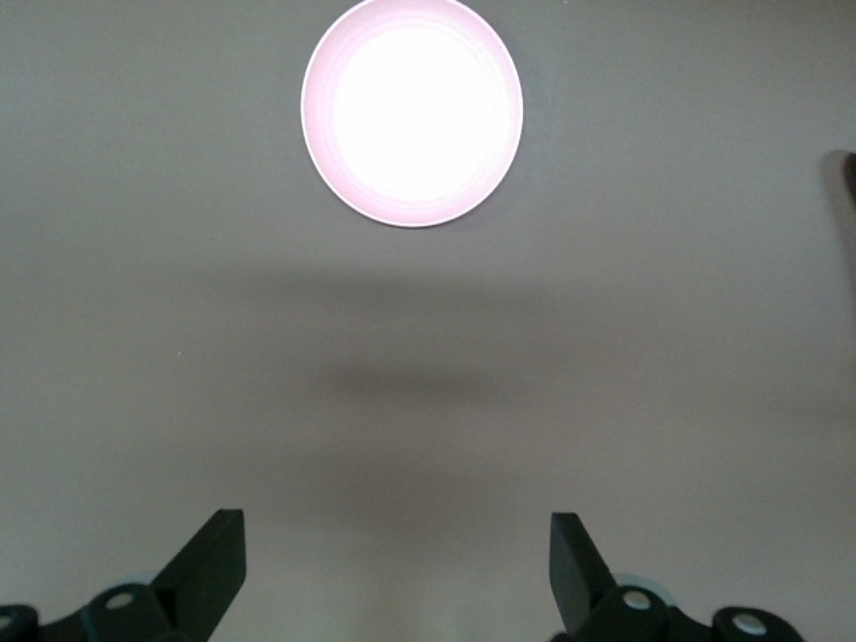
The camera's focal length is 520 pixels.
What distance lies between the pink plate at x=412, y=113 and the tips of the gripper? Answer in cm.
40.8 cm
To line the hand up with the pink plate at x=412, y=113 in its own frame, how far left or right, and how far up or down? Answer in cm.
left: 0.8 cm, up: 23.2 cm
